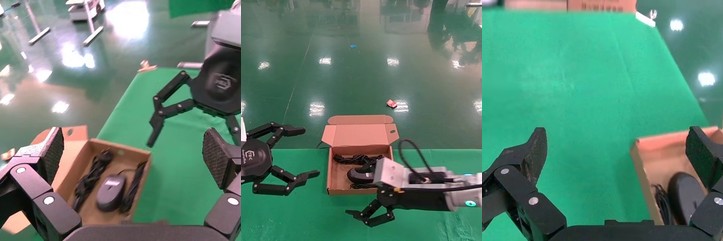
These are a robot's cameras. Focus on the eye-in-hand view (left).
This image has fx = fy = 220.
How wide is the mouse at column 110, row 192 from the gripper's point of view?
Approx. 6 centimeters
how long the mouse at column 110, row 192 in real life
Approx. 9 centimeters
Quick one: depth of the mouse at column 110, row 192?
Approx. 50 centimeters
